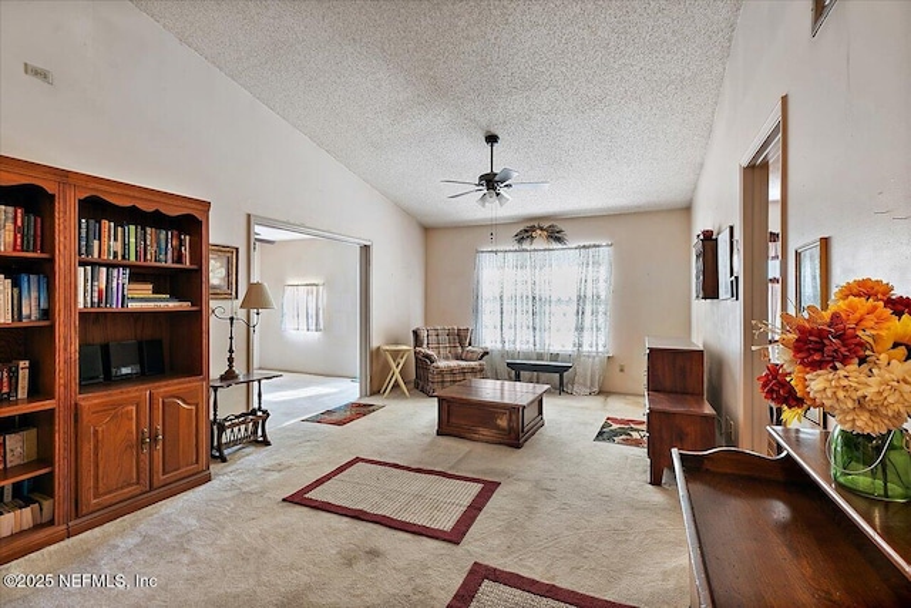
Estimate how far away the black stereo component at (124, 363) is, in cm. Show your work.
Opposite edges: (121, 341), (121, 379)
Real span ≈ 26.4 cm
Apparent span = 379 - 341 = 38 px
Focal length ≈ 440 px
Distance from the camera = focal length · real span / apparent span = 440 · 26.4 / 38 = 305.7 cm
